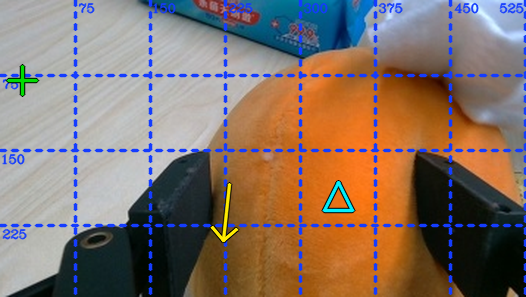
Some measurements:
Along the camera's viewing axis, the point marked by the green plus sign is 22 centimetres out.
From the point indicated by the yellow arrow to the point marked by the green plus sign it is 21 centimetres.
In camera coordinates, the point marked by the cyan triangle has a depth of 8 centimetres.
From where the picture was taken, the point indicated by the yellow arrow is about 8 centimetres away.
